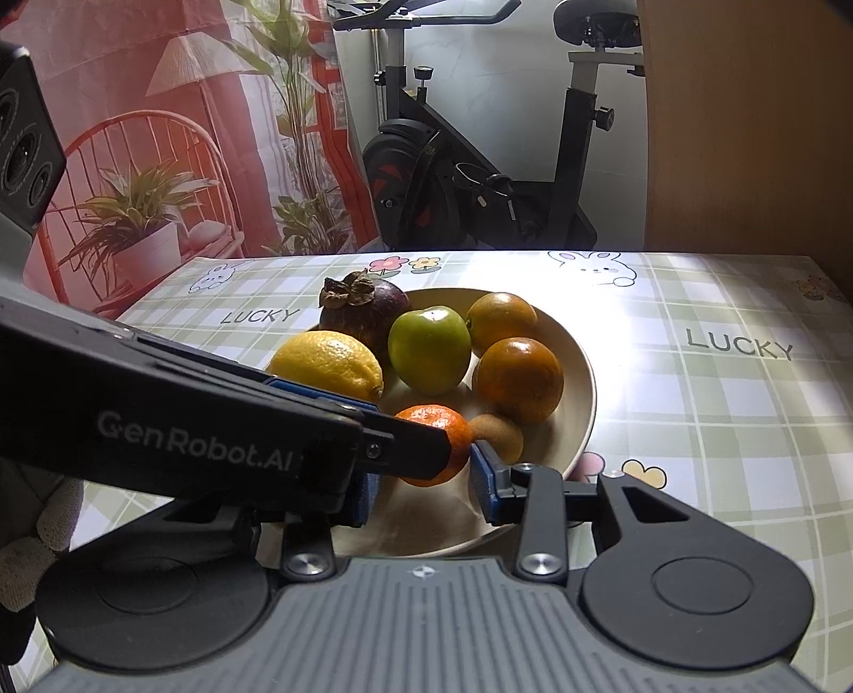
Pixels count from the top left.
1. If my eyes are on the lemon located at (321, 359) and I'm where the camera is, should I glance left or right to spot the brown fruit located at (520, 373)?
right
2. Numbering the items starting from the image's right edge, which gets number 1, the brown fruit located at (520, 373) or the lemon?
the brown fruit
